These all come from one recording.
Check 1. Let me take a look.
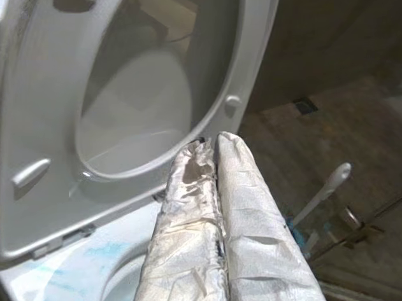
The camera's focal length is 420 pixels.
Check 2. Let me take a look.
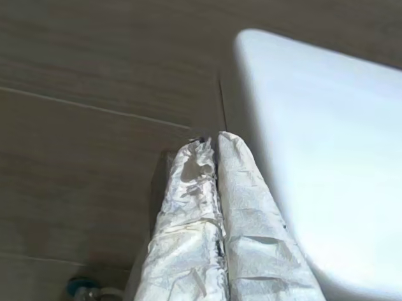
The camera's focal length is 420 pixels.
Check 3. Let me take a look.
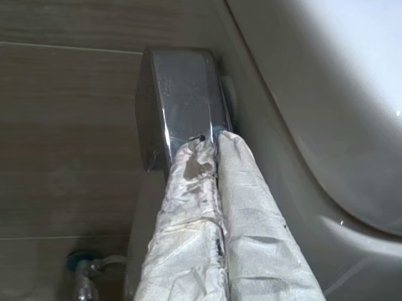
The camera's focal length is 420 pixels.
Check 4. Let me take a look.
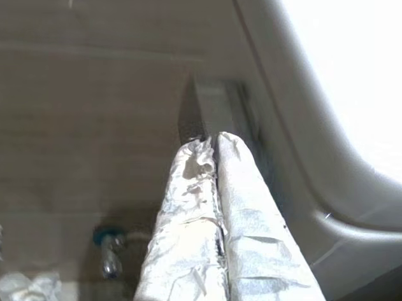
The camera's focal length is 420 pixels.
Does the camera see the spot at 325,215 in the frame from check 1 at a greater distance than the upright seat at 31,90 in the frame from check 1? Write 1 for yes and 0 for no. 1
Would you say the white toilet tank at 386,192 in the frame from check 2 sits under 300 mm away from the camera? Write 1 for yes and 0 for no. 1
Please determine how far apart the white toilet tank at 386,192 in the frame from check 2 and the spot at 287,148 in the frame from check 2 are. 47 mm.
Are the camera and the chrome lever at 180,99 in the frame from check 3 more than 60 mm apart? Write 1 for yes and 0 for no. 1
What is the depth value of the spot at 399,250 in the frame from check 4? 173 mm.
